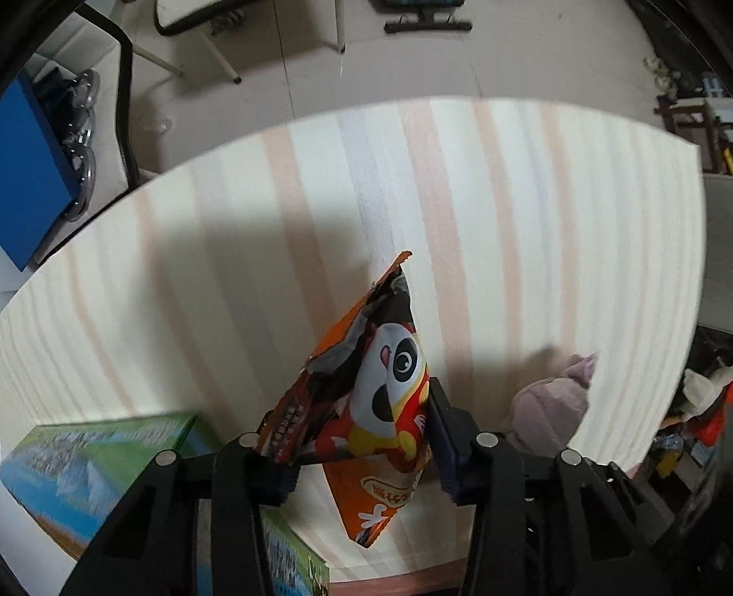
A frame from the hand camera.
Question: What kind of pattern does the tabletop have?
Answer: Pale stripes in cream, pinkish-orange and grey

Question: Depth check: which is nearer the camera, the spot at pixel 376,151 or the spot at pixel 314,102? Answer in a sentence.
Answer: The spot at pixel 376,151 sits closer.

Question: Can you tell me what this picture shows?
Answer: A black gripper holds an orange and black snack packet with a cartoon panda-like character above a striped tabletop, with a colorful box and a crumpled pale pinkish item nearby.

